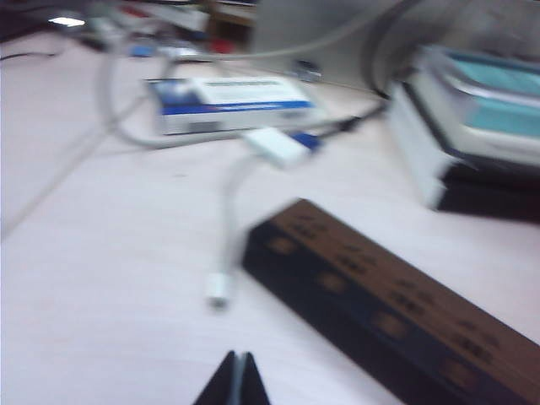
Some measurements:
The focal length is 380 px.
**Taking 50 centimeters as the threshold, is the black power strip @ (397, 325) beyond it from the camera? Write 1 for yes and 0 for no.**
0

**How far is the surface at (513, 277) from me, looking through this camera, in centimeters?**
32.0

**How far off is the surface at (22, 260) from whoever took this picture, in centimeters?**
25.3

**Please compare the surface at (438, 191) and the surface at (310, 247) and say which is nearer to the camera.**
surface at (310, 247)

**Compared to the surface at (516, 215), how much farther from the lens is the surface at (513, 17), in centimeters?**
15.3

**What is the depth value of the surface at (203, 338), in centimeters?**
23.0

